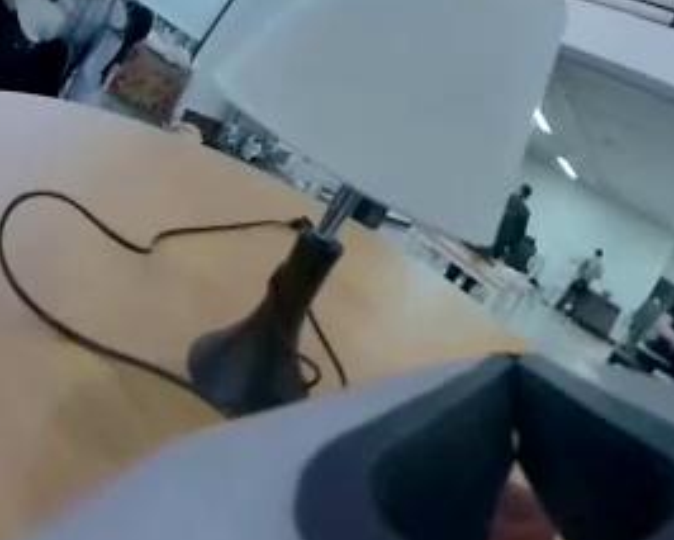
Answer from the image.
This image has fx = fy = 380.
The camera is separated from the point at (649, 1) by 167.3 cm.
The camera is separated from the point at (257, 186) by 70.9 cm.
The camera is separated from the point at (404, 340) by 49.4 cm.
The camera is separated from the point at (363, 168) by 17.7 cm.
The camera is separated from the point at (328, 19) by 17.1 cm.
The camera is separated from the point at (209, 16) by 320.7 cm.
